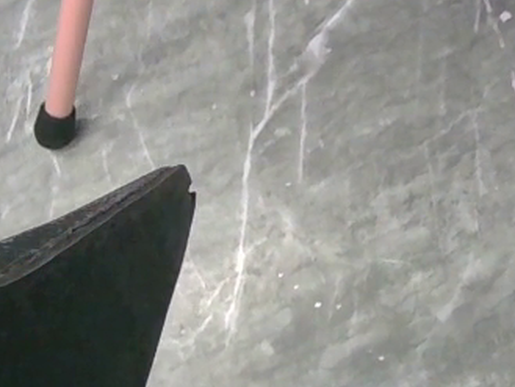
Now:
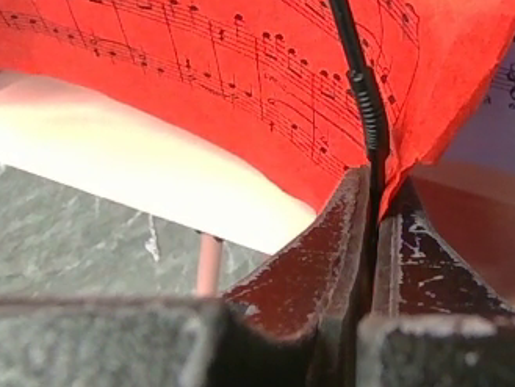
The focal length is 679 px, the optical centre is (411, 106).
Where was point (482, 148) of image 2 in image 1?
out of view
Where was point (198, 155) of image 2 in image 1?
out of view
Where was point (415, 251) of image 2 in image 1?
on the gripper
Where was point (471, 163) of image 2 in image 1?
out of view
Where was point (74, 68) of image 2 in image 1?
out of view
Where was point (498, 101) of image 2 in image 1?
out of view
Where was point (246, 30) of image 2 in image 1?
out of view
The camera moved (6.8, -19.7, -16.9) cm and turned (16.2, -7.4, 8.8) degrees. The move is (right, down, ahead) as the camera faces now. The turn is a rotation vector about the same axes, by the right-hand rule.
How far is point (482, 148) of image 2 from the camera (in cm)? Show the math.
Same point in image 1: out of view, so can't triangulate
Estimated depth: about 16.2 cm
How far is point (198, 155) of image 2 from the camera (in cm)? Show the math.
Same point in image 1: out of view, so can't triangulate
Estimated depth: about 22.0 cm
